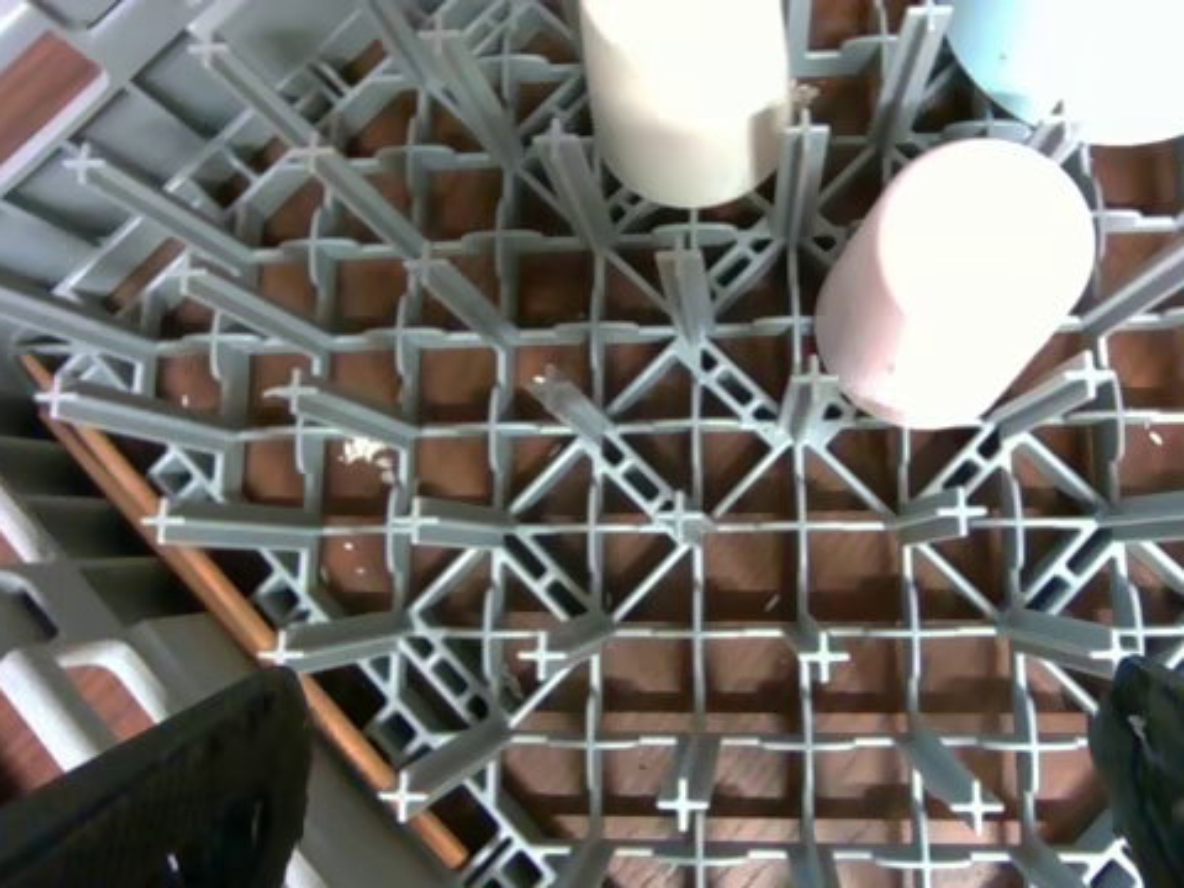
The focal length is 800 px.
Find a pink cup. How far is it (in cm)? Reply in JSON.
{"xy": [950, 279], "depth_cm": 20.7}
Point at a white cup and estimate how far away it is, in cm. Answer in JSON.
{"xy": [684, 92], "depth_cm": 23.9}
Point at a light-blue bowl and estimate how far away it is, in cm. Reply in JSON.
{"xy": [1121, 60], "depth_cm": 24.4}
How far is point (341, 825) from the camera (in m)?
0.26
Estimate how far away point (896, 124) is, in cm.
28.9
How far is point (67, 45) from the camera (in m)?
0.27
